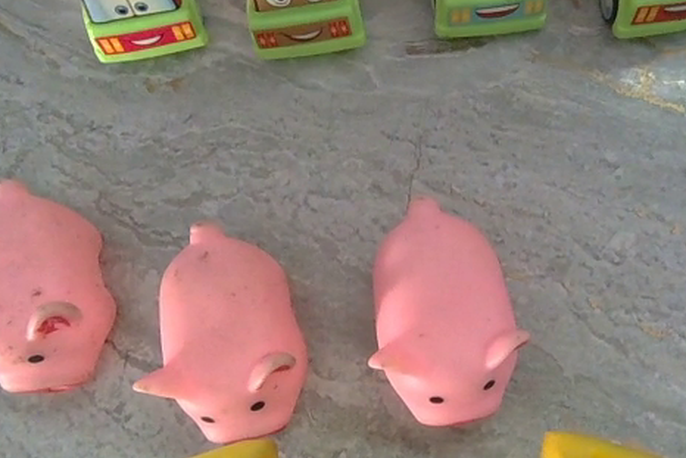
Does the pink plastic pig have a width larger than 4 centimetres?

No

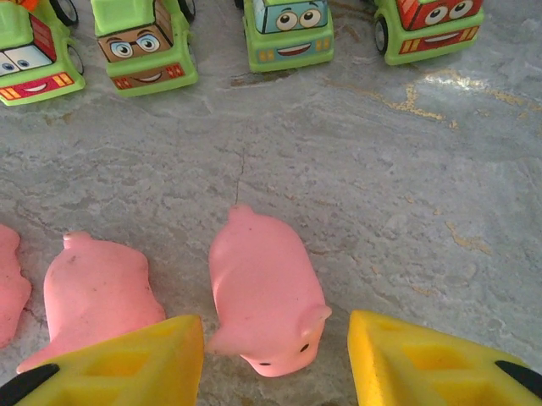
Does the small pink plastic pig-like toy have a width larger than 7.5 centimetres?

No

